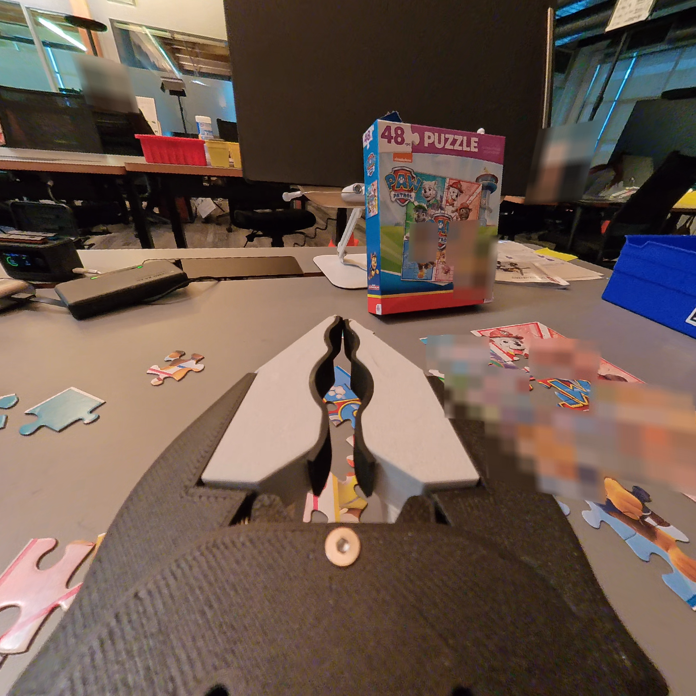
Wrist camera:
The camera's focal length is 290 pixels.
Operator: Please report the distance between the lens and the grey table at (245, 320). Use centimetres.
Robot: It's about 35.7cm away.
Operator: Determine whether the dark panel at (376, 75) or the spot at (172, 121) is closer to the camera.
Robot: The dark panel at (376, 75), it seems.
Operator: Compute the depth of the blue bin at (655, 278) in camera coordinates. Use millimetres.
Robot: 428mm from the camera.
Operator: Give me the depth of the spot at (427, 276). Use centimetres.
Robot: About 37.4cm from the camera.
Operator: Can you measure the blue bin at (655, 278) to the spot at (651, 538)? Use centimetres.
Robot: Estimated: 42.7cm.
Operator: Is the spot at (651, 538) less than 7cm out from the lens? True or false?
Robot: false
